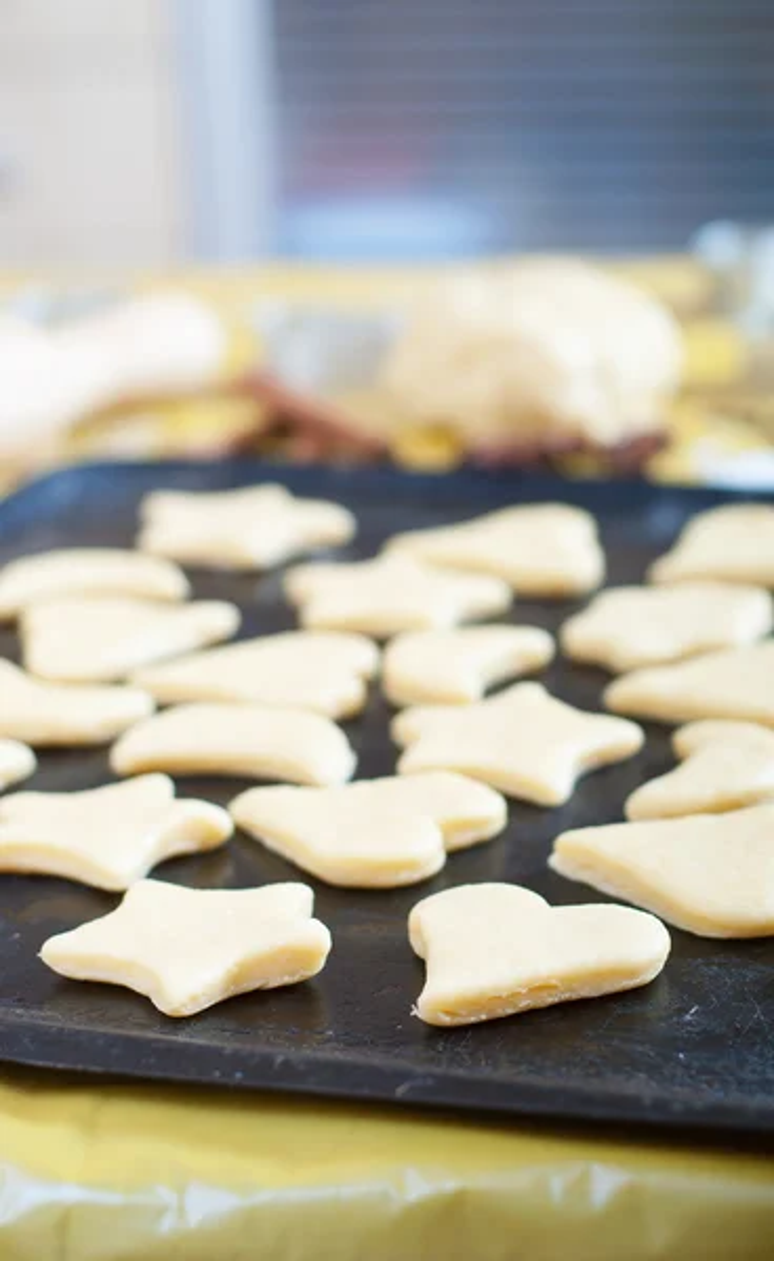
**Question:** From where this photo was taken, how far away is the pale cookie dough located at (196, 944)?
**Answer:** approximately 563 mm

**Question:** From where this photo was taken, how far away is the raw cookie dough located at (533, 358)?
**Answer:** approximately 887 mm

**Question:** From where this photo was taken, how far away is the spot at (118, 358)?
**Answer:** approximately 953 mm

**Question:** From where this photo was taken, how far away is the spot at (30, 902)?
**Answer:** approximately 597 mm

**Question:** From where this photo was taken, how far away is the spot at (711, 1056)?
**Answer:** approximately 535 mm

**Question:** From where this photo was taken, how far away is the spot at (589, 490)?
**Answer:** approximately 823 mm

